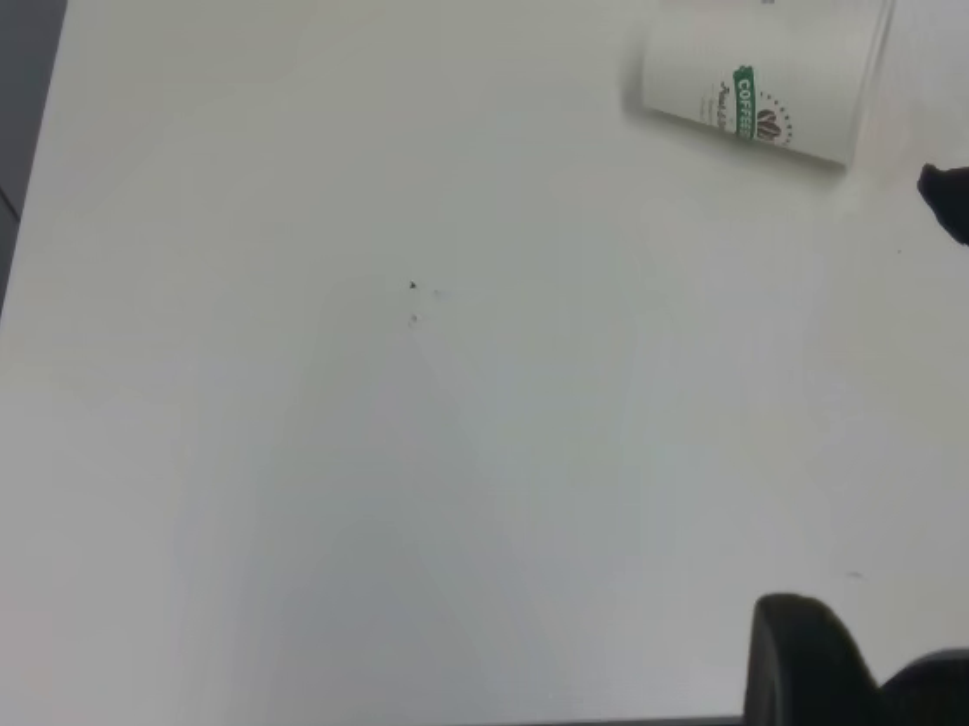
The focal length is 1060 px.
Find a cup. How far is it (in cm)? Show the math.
Location: (758, 89)
Opposite edges: (649, 28), (865, 84)
Apparent span = √((865 - 649)² + (84 - 28)²) = 223 px
Real span ≈ 12.3 cm
Distance = focal length · real span / apparent span = 1060 · 12.3 / 223 = 58.5 cm
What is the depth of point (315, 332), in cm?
55.6
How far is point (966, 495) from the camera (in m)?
0.508
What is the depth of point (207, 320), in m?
0.560
